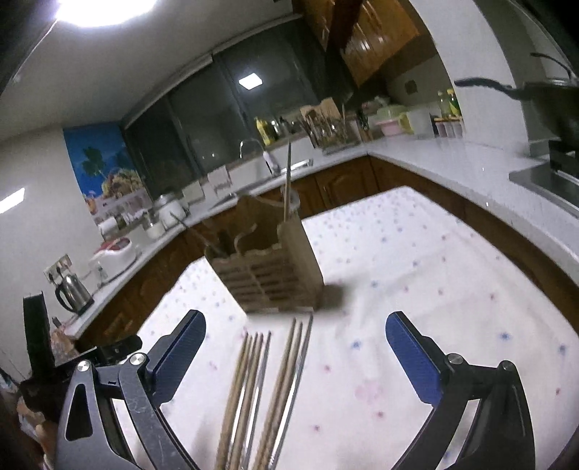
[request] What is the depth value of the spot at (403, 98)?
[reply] 1219 mm
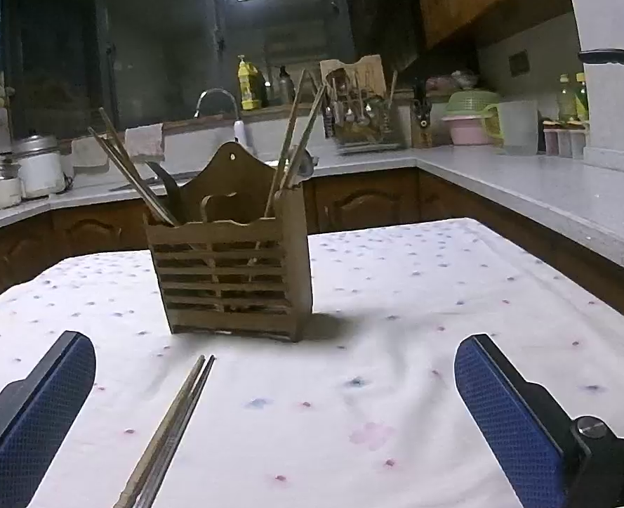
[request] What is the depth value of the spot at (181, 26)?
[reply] 1907 mm
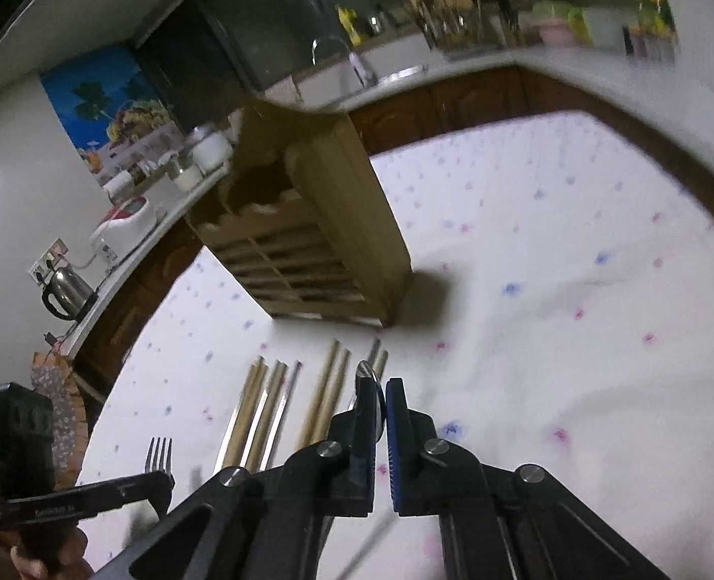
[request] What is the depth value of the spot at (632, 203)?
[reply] 174 mm
